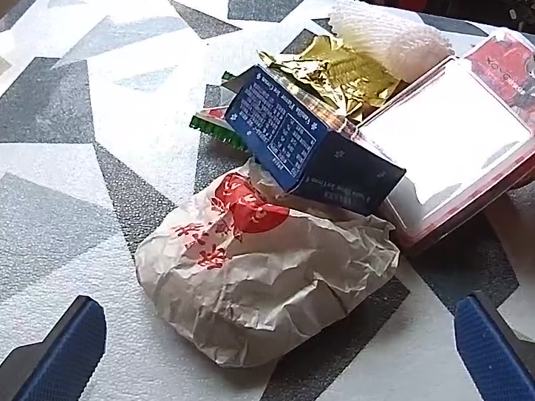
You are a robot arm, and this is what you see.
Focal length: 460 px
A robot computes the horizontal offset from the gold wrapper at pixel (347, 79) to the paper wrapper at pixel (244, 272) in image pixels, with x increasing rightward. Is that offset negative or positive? Negative
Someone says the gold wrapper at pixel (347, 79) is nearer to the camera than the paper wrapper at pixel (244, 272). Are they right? No
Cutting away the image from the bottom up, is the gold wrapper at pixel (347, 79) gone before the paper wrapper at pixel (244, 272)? No
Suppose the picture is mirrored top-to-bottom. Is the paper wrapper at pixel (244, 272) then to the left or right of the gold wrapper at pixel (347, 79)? Left
